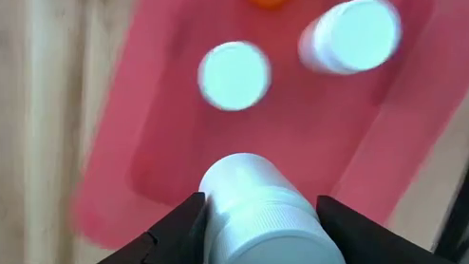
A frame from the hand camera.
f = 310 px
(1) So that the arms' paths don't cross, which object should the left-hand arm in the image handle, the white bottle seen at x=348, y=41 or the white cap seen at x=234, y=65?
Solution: the white cap
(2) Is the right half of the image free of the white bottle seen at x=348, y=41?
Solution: no
